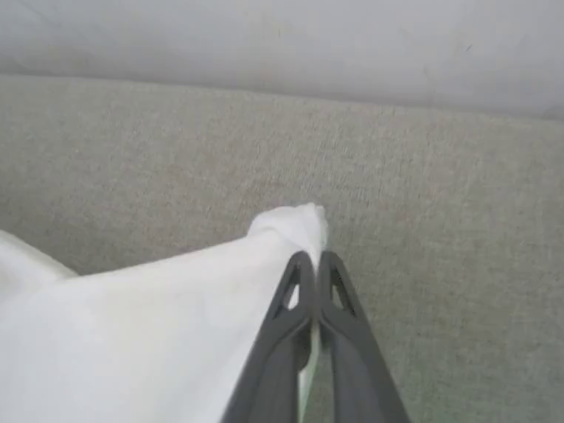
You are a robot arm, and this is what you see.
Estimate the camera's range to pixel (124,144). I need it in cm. 23.2cm.
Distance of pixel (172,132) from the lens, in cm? 22.8cm.
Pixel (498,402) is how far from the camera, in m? 0.128m.
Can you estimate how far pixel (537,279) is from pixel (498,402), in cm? 5.3cm.
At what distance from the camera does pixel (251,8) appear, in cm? 26.3cm.
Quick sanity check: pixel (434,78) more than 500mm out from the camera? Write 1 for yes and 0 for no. 0
